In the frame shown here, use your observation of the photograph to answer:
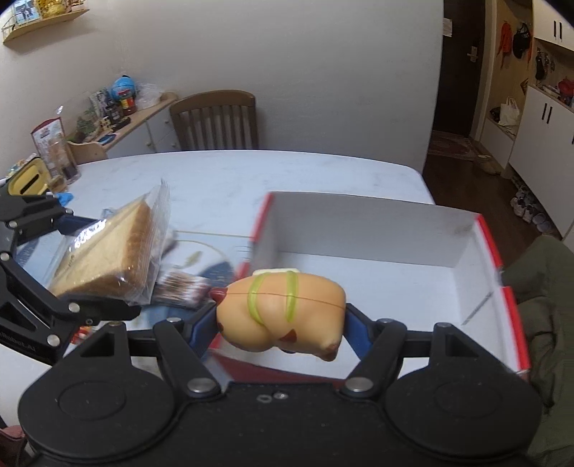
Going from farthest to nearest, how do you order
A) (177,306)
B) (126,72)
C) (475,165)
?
1. (475,165)
2. (126,72)
3. (177,306)

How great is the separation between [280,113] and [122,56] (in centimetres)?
96.0

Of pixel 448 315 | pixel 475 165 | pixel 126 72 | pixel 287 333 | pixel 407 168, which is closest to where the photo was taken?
pixel 287 333

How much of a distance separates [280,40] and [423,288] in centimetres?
114.7

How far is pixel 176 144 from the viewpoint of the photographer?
4.082 ft

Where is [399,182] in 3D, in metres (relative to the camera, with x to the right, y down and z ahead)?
(0.244, -0.132, 0.509)

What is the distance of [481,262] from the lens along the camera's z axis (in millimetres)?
258

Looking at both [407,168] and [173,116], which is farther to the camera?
[173,116]

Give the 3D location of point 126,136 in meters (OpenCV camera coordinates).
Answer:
(-0.621, -0.435, 0.869)

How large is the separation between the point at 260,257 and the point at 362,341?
0.205 m

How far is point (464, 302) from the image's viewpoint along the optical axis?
0.955ft

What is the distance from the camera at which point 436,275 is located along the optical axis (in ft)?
1.123

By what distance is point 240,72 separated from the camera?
3.459ft

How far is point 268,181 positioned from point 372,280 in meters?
0.301

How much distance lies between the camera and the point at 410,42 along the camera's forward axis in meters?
0.810

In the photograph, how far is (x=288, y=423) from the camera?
0.046 meters

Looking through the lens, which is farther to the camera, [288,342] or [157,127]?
[157,127]

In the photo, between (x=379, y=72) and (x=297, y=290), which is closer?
(x=297, y=290)

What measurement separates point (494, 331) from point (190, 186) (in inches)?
23.24

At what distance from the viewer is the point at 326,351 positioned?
11.3 cm

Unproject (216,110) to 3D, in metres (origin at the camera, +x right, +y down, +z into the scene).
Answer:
(-0.324, -0.668, 1.172)

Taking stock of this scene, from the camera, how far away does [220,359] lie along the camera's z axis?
200 millimetres

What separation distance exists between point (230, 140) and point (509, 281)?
4.271 ft
